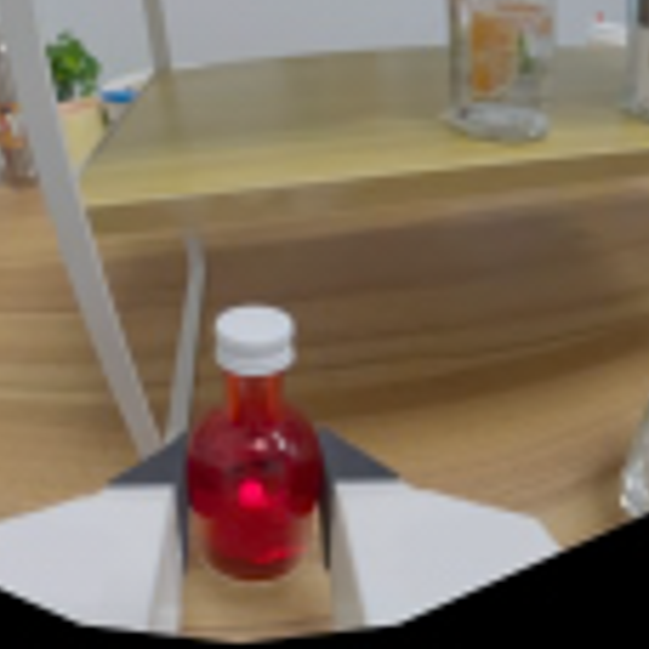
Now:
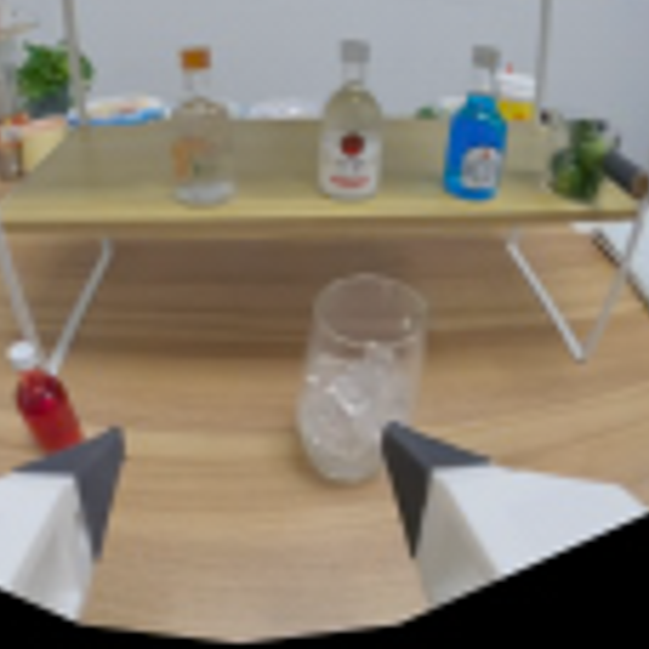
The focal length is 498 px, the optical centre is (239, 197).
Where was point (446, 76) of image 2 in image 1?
hidden
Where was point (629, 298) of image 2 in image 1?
out of view
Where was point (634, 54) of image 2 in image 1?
hidden
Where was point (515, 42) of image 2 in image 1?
hidden
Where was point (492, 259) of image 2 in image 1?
out of view
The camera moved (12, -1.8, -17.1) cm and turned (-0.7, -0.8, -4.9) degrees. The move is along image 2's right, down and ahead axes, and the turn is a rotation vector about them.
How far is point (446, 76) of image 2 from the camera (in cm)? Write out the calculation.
In image 1: hidden, so can't triangulate
Estimated depth ≈ 203.6 cm
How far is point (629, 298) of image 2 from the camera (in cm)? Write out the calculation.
In image 1: out of view, so can't triangulate
Estimated depth ≈ 41.6 cm
